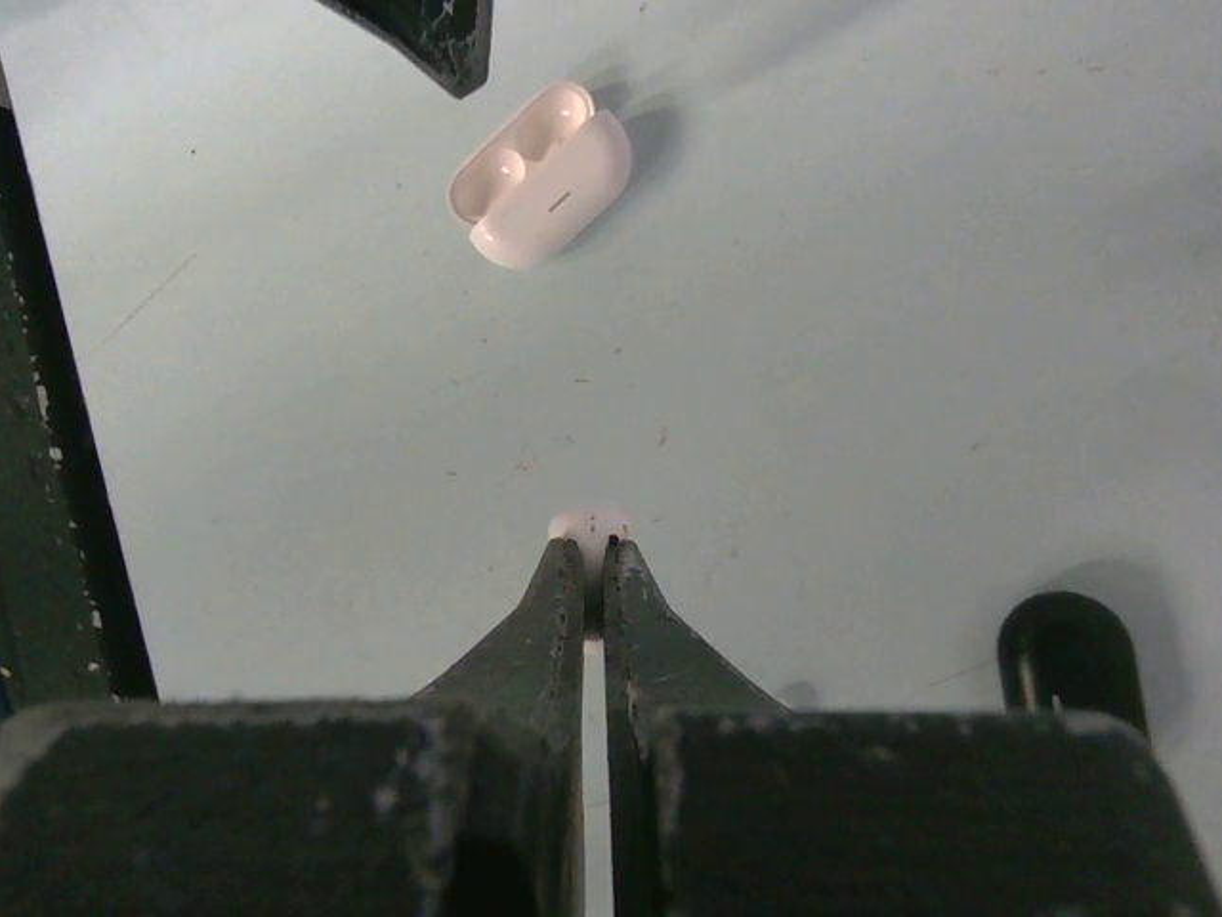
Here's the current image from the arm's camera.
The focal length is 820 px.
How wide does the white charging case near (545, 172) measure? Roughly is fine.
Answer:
3 inches.
